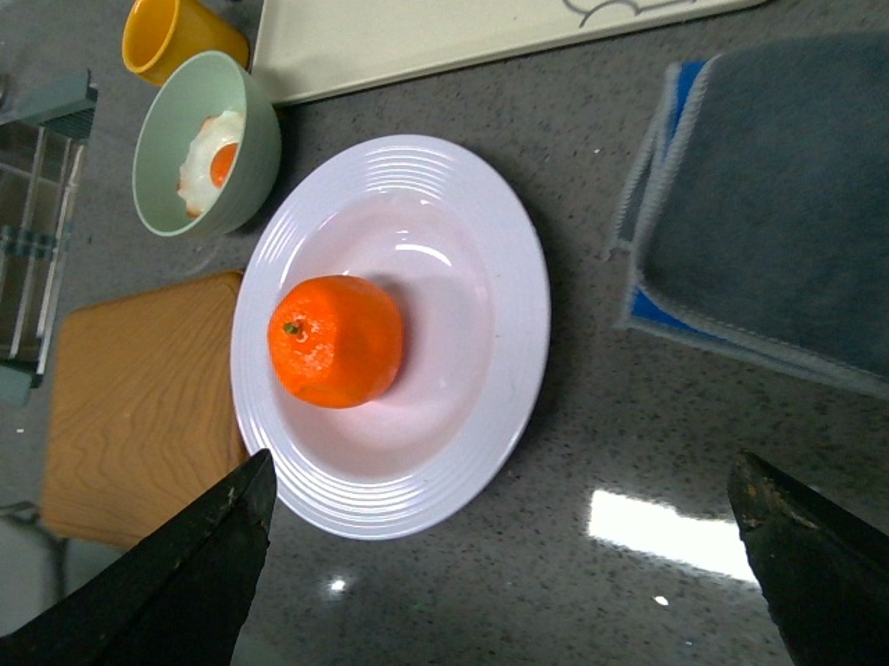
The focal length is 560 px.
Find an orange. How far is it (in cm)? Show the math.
Location: (335, 329)
Opposite edges: (268, 341), (402, 341)
Apparent size = 402 - 268 = 134 px
Real size ≈ 7.3 cm
Distance from the camera = focal length · real size / apparent size = 560 · 7.3 / 134 = 30.5 cm
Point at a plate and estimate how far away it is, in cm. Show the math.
Location: (409, 214)
Opposite edges: (340, 535), (439, 139)
Apparent size = √((439 - 340)² + (535 - 139)²) = 408 px
Real size ≈ 21.8 cm
Distance from the camera = focal length · real size / apparent size = 560 · 21.8 / 408 = 29.9 cm
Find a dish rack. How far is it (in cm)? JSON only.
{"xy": [45, 138], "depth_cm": 71.2}
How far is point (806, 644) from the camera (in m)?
0.082
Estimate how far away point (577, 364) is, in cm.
27.2
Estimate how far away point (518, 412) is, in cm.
24.8
